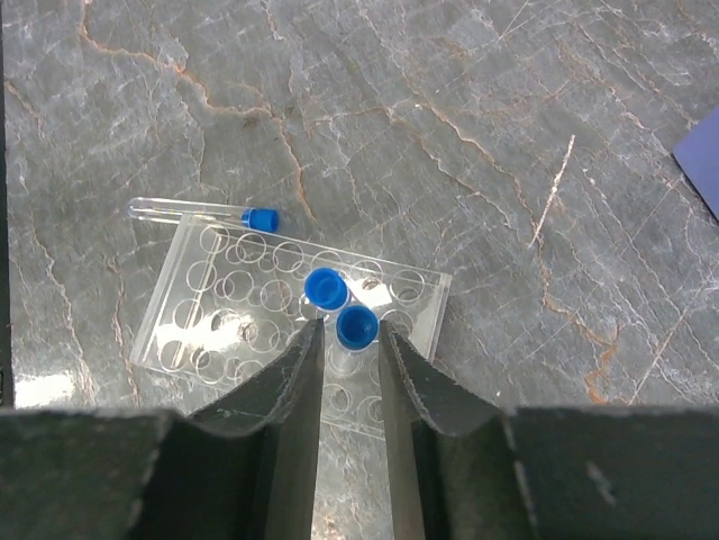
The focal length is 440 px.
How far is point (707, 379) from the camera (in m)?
0.202
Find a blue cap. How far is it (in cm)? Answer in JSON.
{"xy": [263, 219], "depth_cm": 23.5}
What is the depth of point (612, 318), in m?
0.213
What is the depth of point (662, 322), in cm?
21.0
